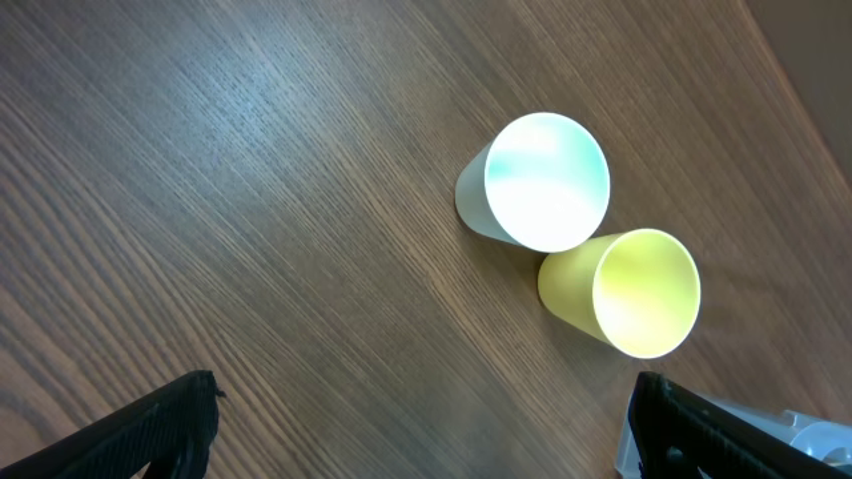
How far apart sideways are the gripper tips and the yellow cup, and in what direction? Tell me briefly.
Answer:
Roughly 139 millimeters to the right for the yellow cup.
